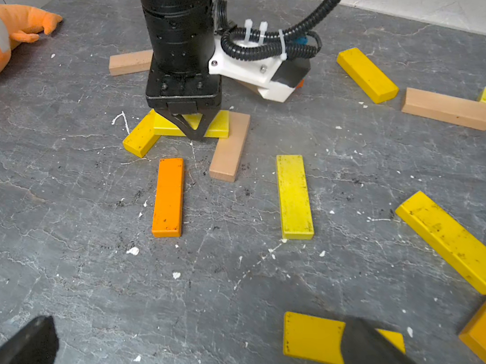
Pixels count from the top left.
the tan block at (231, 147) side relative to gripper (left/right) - right
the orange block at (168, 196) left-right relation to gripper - left
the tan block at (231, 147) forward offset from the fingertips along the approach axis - 26.0 centimetres
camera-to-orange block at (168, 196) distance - 32.6 centimetres
